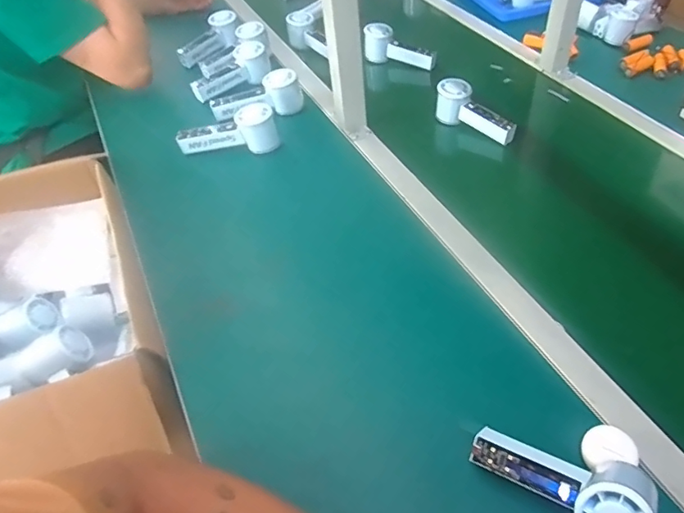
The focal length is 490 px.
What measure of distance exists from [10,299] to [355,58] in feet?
2.026

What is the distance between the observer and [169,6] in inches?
48.75

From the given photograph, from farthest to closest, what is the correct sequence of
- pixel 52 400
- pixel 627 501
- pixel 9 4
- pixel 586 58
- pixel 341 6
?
pixel 586 58 → pixel 9 4 → pixel 341 6 → pixel 52 400 → pixel 627 501

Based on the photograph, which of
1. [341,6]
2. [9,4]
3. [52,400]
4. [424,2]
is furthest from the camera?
[424,2]

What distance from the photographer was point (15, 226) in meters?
0.780

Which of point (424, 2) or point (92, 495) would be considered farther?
point (424, 2)

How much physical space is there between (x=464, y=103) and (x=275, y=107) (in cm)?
32.7

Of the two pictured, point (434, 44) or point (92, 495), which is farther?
point (434, 44)

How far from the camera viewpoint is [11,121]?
102.6 centimetres

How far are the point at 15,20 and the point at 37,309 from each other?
0.500 meters

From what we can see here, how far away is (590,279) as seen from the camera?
102.4 centimetres

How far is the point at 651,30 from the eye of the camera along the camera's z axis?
988mm

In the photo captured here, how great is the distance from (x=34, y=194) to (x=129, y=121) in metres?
0.229

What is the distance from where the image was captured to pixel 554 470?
377mm

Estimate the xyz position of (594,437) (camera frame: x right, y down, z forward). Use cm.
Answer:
(23.5, 16.8, 41.8)

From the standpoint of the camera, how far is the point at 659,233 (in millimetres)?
880

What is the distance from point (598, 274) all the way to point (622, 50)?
18.87 inches

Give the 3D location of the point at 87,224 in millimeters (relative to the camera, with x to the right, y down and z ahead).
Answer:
(-350, -45, 758)

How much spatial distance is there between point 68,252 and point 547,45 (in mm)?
886

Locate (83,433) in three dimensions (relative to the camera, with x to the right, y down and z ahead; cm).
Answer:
(-24.4, 17.2, 51.7)

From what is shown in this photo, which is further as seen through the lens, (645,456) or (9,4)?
(9,4)

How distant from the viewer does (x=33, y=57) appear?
946mm

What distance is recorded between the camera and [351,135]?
83.1 cm
